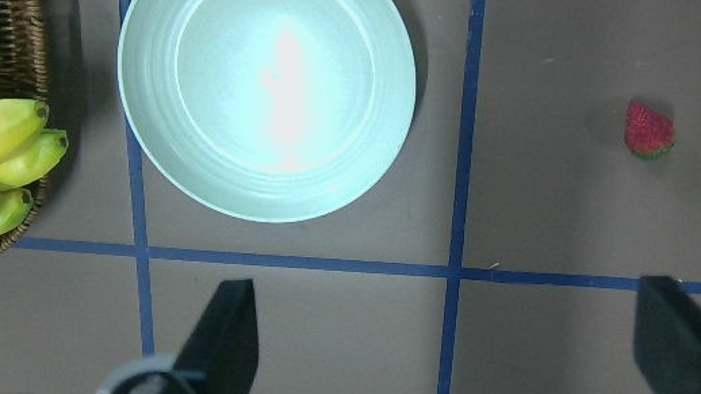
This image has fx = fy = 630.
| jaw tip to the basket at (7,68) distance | 405 mm |
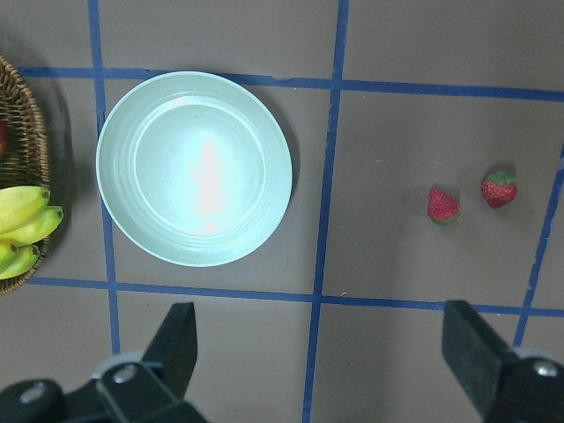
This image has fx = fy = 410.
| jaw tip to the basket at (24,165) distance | 405 mm |
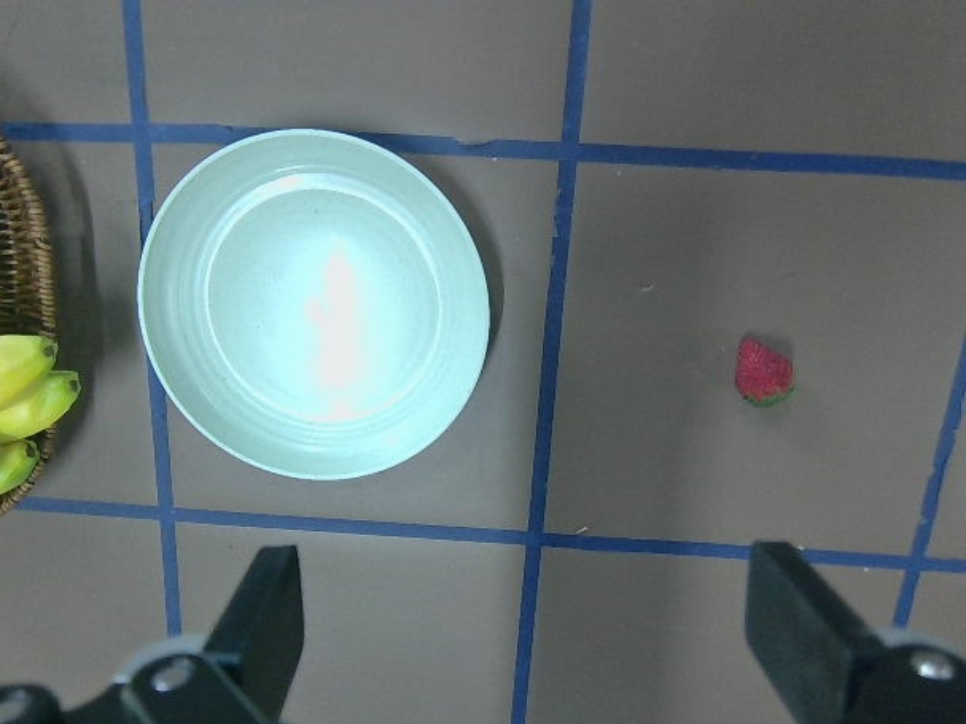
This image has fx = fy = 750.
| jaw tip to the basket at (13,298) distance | 402 mm |
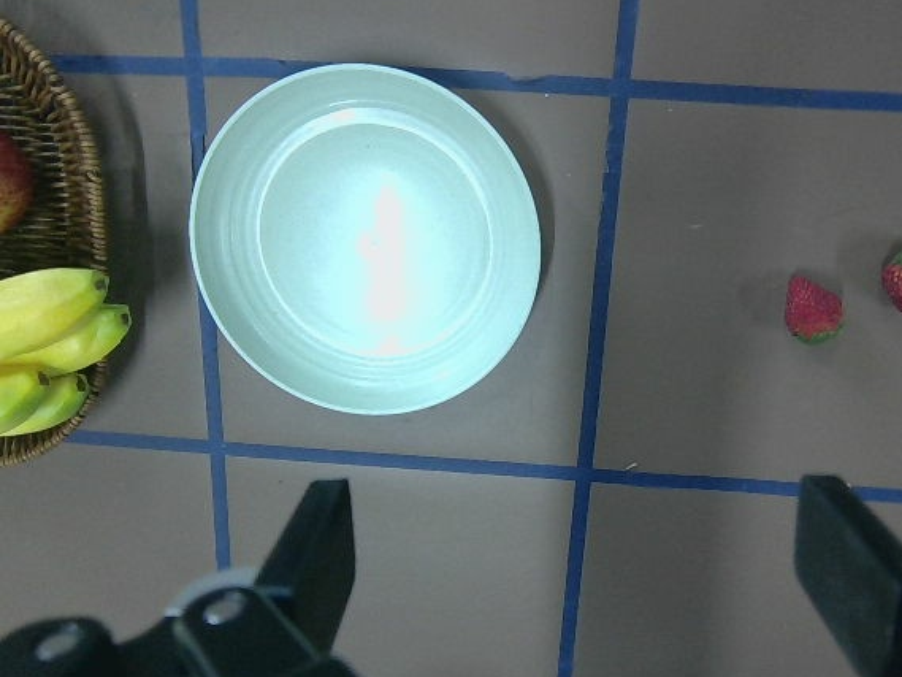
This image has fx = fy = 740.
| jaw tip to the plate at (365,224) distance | 300 mm |
